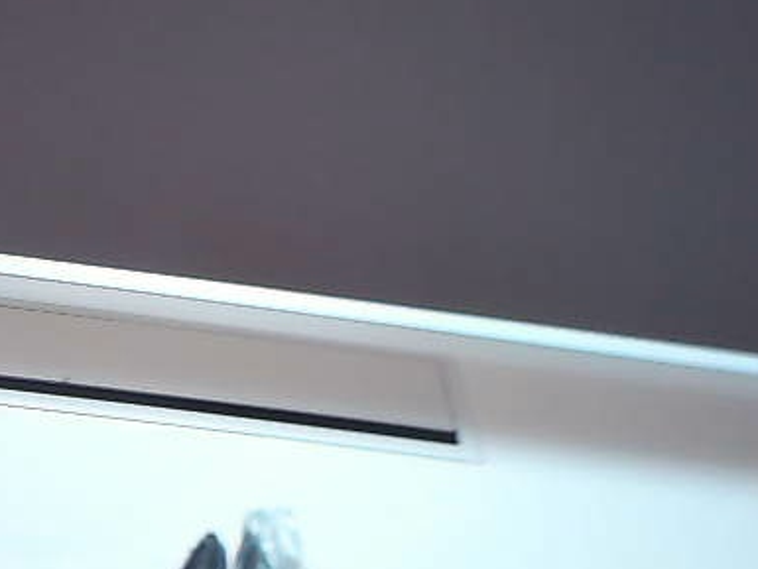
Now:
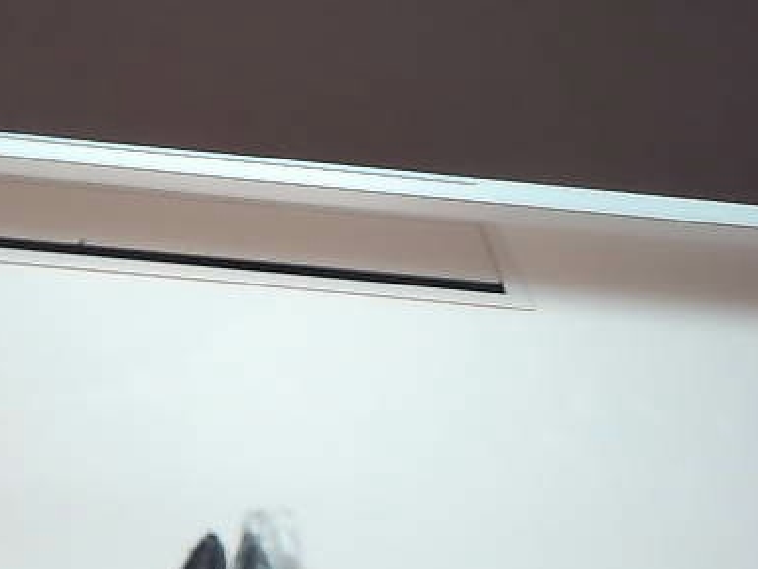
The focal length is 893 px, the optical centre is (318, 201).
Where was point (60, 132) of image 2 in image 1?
[47, 255]
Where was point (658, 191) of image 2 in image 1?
[604, 331]
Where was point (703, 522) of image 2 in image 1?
out of view
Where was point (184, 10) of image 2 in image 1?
[171, 153]
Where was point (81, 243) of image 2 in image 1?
[65, 381]
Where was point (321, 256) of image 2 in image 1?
[289, 398]
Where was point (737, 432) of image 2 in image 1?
out of view
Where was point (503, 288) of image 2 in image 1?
[456, 437]
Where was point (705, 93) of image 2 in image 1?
[650, 248]
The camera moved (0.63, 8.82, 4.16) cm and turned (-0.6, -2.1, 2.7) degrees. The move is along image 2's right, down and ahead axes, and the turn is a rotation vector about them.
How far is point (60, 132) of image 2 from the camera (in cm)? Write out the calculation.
Match in image 1: (47, 255)
Lens distortion: small
With the camera's turn undone = (47, 255) rotated by (0.6, 2.1, -2.7) degrees = (85, 257)
Disparity in y = 257 - 132 = 125 px
Pixels from centre = 257 - 201 = 56 px
Depth = (focal length * move down - pixels from centre * move ahead) / disparity = (893 * 8.82 - 56 * 4.16) / 125 = (7876.26 - 232.96) / 125 = 7643.3 / 125 = 61.1 cm
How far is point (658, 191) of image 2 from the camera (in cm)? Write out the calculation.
Match in image 1: (604, 331)
Lens distortion: small
With the camera's turn undone = (604, 331) rotated by (0.6, 2.1, -2.7) degrees = (646, 309)
Disparity in y = 309 - 191 = 118 px
Pixels from centre = 309 - 201 = 108 px
Depth = (focal length * move down - pixels from centre * move ahead) / disparity = (893 * 8.82 - 108 * 4.16) / 118 = (7876.26 - 449.28) / 118 = 7426.98 / 118 = 62.9 cm
